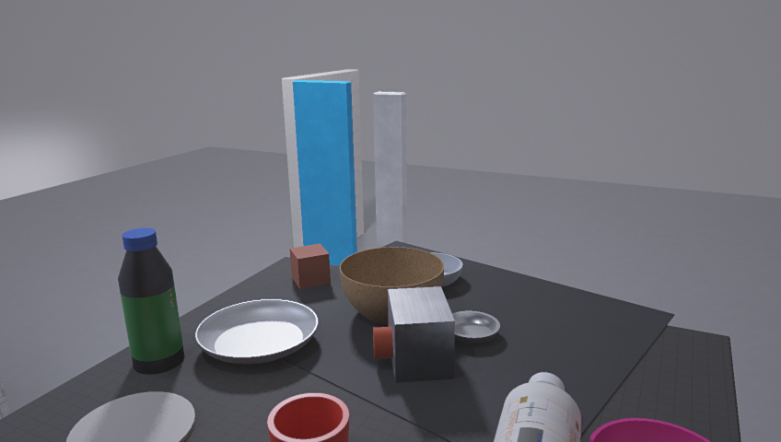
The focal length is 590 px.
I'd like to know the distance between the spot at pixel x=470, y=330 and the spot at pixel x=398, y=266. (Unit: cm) 13.8 centimetres.
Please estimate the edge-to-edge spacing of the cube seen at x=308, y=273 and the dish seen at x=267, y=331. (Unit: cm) 7.7 centimetres.
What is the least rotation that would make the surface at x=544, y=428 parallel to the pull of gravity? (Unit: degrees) 79 degrees.
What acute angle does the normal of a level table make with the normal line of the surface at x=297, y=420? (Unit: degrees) 85 degrees.
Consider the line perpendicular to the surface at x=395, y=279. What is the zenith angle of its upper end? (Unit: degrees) 58 degrees.
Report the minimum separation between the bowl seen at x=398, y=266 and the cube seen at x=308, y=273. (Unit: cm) 5.7 centimetres.
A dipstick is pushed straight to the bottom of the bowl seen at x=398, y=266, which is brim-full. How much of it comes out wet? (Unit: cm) 5.1 centimetres.
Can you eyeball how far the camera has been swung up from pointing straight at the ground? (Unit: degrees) 72 degrees.
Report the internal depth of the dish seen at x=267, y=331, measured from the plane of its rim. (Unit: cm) 1.7 centimetres.
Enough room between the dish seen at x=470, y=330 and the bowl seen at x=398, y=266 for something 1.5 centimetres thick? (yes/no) Yes.
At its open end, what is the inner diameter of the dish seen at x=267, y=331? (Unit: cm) 12.4 centimetres.
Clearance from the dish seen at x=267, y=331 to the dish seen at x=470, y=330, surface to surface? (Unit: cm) 13.6 centimetres.
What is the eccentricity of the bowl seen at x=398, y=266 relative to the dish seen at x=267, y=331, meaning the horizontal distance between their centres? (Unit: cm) 16.0 centimetres.
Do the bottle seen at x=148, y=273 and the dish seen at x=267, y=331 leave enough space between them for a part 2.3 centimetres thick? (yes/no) No.
